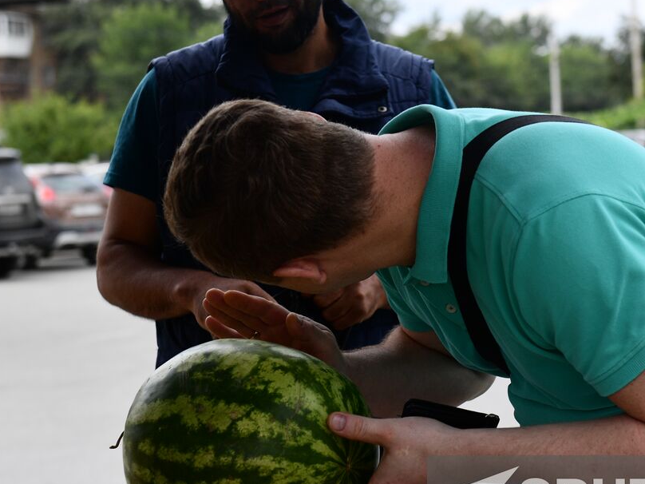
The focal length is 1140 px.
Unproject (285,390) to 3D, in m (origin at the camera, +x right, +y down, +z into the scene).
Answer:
(-0.06, 0.22, 1.72)

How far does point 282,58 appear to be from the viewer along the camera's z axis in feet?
9.24

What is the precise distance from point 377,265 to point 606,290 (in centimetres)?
42

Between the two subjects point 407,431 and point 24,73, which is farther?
point 24,73

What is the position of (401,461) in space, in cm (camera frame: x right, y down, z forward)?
(12, 33, 170)

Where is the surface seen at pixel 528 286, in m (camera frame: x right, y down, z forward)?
(0.29, 0.06, 1.57)

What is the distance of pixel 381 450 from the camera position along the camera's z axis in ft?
6.01

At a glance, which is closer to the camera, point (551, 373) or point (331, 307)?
point (551, 373)

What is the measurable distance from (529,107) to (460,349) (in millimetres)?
78552

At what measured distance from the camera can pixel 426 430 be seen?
1707mm

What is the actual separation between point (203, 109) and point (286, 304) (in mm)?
510

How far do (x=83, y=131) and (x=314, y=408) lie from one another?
139ft

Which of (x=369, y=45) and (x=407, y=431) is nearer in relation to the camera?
(x=407, y=431)

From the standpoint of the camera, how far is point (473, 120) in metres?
1.76

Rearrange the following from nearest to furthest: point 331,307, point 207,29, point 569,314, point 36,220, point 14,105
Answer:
point 569,314
point 331,307
point 36,220
point 14,105
point 207,29

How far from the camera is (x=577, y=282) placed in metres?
1.50

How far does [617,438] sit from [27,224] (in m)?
17.1

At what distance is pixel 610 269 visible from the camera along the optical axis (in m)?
1.49

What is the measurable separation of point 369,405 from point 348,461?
0.41m

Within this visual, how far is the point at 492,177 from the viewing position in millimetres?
1637

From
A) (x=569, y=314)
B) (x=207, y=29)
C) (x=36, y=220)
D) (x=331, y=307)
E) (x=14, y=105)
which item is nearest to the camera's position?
(x=569, y=314)

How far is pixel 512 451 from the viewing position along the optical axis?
1.65m

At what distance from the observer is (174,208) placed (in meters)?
1.69
